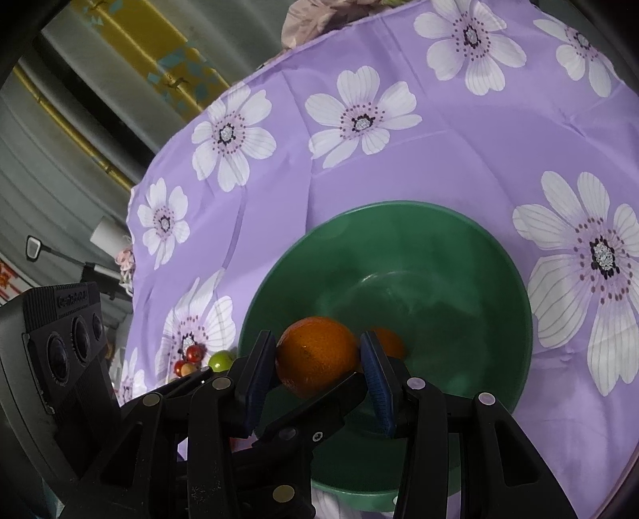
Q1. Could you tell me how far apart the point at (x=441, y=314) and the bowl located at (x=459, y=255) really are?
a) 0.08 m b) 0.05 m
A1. b

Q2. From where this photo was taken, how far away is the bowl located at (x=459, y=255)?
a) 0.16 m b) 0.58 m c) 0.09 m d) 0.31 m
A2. a

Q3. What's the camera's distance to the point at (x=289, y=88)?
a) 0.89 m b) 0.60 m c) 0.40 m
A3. c

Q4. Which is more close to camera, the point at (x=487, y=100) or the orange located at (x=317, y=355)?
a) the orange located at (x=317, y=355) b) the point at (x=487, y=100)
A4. a

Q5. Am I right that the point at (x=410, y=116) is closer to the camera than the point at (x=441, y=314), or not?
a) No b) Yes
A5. a

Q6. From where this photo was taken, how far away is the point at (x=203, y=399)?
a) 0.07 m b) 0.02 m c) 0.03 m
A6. a

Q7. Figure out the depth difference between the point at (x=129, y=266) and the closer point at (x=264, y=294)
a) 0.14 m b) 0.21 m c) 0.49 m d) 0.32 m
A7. c

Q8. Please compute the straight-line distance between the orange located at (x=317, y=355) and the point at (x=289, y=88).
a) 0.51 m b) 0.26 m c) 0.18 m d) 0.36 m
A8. a

